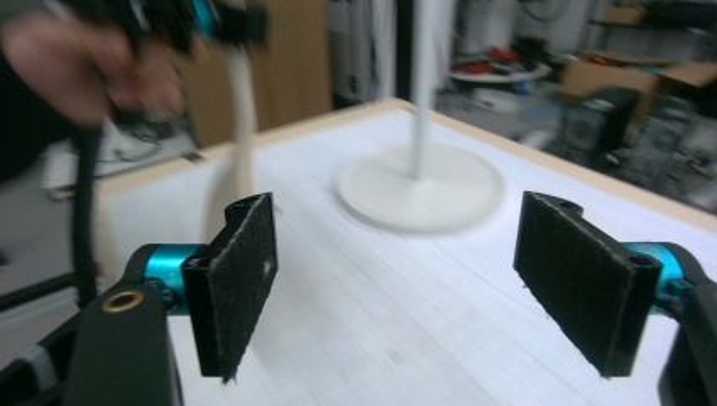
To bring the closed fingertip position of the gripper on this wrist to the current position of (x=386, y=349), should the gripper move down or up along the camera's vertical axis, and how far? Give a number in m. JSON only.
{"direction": "down", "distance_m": 0.103}

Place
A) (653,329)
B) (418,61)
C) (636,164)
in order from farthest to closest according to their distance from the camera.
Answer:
1. (636,164)
2. (418,61)
3. (653,329)

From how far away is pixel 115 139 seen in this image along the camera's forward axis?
2169 mm

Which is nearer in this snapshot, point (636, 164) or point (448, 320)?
point (448, 320)

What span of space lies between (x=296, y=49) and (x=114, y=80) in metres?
1.742

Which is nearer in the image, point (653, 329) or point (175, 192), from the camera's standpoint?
point (653, 329)

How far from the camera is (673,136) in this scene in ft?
4.521

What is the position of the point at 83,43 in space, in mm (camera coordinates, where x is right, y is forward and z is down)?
(-168, 223, -97)

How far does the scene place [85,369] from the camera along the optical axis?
0.049 meters

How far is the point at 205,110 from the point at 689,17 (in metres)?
2.967

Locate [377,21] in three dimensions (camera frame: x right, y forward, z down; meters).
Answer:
(0.078, 1.452, -0.719)

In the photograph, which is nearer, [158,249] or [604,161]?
[158,249]

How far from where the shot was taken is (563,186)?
0.449 m

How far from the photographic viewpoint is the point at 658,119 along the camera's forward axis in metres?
1.383

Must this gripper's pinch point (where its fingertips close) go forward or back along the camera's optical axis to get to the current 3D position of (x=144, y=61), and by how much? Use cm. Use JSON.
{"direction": "forward", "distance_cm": 11.1}

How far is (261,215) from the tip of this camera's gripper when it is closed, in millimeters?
38

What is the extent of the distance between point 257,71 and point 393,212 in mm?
1594

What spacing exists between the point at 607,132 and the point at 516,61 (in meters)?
1.480

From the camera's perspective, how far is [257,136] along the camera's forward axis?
2.162 ft

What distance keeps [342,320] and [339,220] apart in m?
0.137

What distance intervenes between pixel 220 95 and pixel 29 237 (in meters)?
1.023

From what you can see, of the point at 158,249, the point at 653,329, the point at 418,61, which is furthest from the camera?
the point at 418,61

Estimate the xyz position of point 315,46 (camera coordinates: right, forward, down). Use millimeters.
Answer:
(-219, 1875, -797)

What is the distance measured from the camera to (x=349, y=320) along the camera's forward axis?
0.298 m

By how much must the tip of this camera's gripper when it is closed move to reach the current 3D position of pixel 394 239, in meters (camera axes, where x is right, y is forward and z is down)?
(0.029, 0.269, 0.032)

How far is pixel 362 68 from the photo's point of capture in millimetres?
2115

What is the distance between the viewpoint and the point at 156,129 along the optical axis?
6.982 ft
